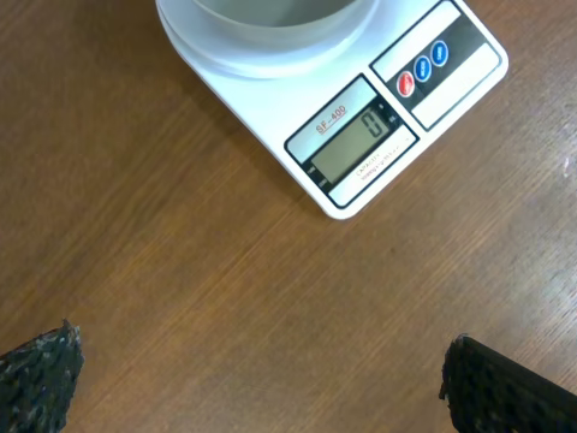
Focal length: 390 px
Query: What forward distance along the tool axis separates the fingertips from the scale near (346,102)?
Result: roughly 180 millimeters
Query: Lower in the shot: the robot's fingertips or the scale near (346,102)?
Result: the robot's fingertips
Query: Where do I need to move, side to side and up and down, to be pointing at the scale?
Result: right by 49 millimeters; up by 29 millimeters
